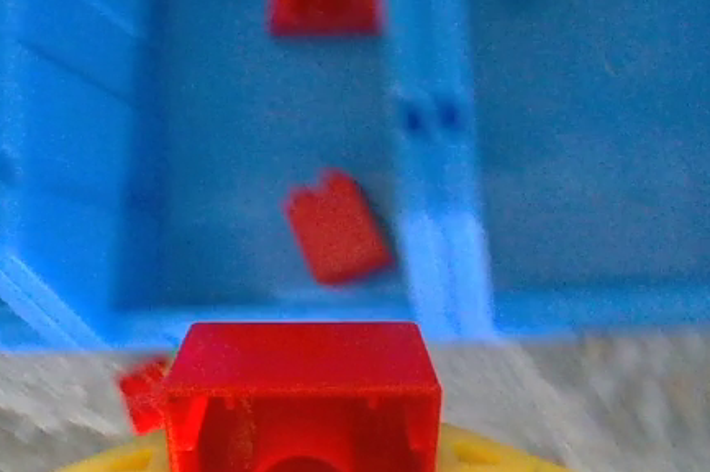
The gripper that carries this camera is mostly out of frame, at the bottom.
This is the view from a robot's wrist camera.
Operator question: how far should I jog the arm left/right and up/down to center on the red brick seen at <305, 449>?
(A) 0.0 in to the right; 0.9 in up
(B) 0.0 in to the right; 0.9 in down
(A)
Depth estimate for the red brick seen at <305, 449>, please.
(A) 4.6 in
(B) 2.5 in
(B)
